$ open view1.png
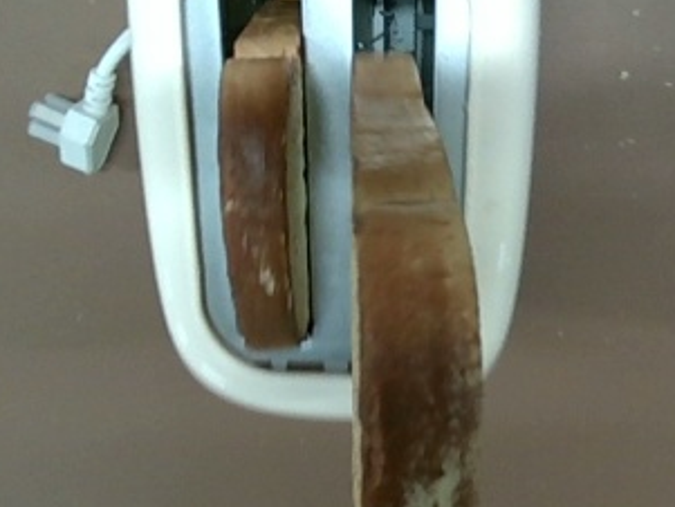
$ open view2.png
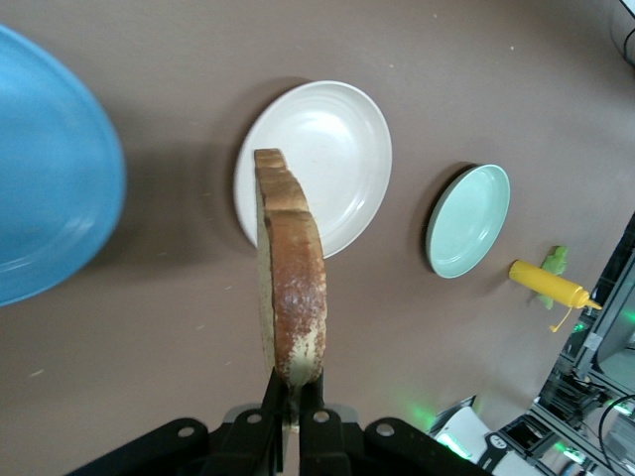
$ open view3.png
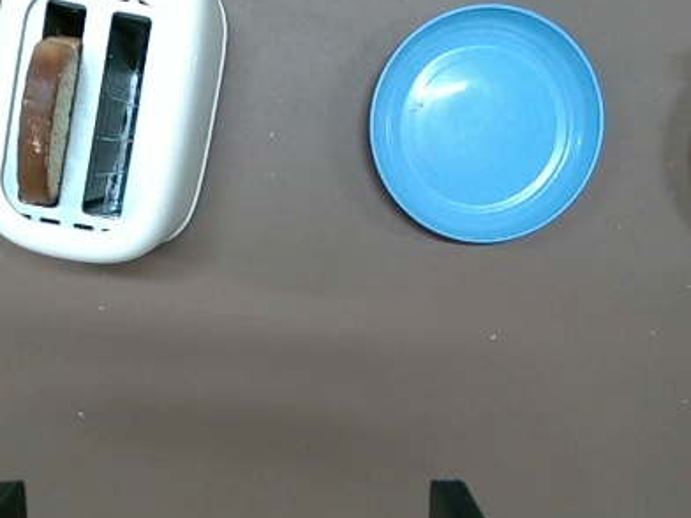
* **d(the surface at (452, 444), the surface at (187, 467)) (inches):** 9.7
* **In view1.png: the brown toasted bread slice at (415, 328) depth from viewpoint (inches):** 4.8
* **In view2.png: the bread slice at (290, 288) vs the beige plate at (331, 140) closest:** bread slice
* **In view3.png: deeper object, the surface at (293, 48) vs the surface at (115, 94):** surface at (293, 48)
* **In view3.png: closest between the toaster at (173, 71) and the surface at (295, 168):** toaster at (173, 71)
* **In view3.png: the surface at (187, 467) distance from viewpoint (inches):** 24.7
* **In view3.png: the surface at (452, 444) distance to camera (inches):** 25.7
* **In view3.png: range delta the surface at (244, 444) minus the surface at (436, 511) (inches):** 19.0
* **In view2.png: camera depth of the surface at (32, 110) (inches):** 10.2
